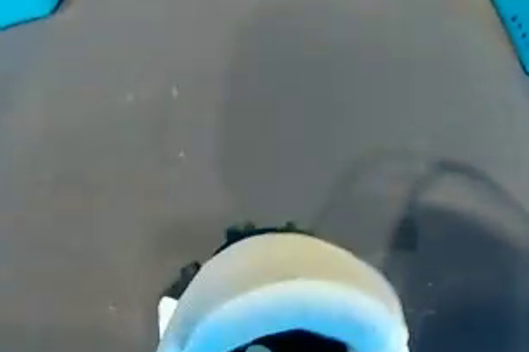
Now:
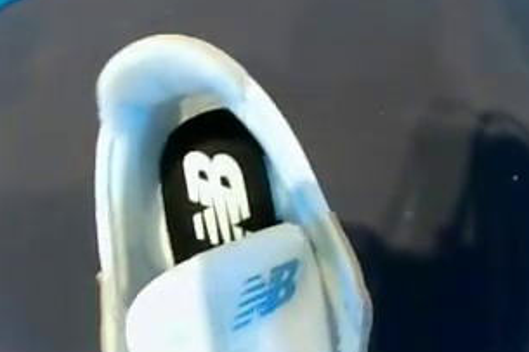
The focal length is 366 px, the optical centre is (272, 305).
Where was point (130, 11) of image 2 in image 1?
[136, 84]
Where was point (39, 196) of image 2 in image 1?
[2, 327]
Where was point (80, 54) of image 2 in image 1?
[65, 133]
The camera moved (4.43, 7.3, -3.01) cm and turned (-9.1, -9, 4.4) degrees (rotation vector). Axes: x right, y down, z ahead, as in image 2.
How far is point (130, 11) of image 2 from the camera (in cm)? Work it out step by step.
Same point in image 1: (136, 84)
Lens distortion: too large to triangulate
Depth ≈ 19.9 cm
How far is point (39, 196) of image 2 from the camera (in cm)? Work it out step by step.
Same point in image 1: (2, 327)
Lens distortion: too large to triangulate
Depth ≈ 21.5 cm
